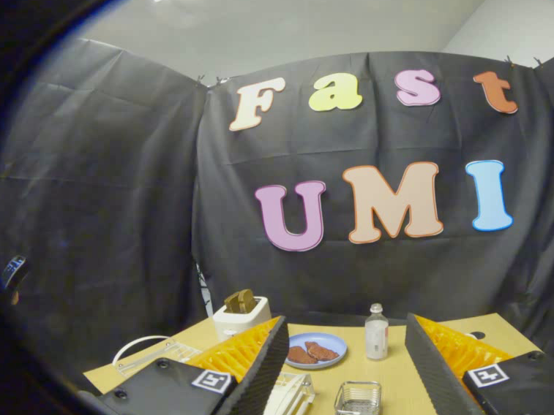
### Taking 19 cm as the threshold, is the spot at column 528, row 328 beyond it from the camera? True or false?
true

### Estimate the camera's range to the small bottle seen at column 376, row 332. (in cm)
47.0 cm

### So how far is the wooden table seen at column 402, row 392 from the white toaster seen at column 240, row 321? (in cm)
43.9 cm

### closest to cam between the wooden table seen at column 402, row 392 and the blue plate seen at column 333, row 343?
the wooden table

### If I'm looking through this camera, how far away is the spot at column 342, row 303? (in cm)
81.2 cm

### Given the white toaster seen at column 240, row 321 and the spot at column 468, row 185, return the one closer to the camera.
the white toaster seen at column 240, row 321

